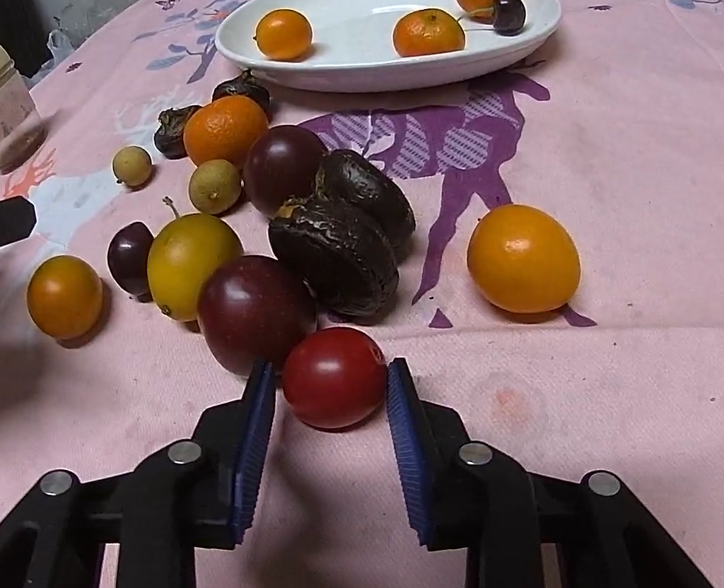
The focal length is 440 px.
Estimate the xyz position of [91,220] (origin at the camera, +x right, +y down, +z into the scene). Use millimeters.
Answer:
(-160, -42, 221)

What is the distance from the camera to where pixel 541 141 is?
0.629 ft

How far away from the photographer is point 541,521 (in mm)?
71

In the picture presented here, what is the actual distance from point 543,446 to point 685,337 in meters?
0.064

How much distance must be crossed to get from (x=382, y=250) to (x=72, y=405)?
140 millimetres

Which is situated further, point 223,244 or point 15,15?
point 15,15

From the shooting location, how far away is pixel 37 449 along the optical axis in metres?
0.136

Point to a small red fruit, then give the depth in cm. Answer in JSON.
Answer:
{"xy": [334, 378], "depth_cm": 11.5}

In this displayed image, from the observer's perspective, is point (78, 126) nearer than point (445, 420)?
No

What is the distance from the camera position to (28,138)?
0.302 metres

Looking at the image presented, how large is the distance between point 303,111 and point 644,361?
21.6cm

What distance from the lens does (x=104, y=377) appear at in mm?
153

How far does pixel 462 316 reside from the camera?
0.485ft

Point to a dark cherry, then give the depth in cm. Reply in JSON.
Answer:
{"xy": [510, 12], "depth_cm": 24.0}

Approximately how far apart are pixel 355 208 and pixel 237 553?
0.113 m

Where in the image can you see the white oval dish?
(329, 63)

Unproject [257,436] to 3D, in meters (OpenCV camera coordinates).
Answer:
(-0.023, 0.033, 0.094)

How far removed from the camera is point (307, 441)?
127 mm

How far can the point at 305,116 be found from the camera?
9.27 inches

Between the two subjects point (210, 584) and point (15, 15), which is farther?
point (15, 15)
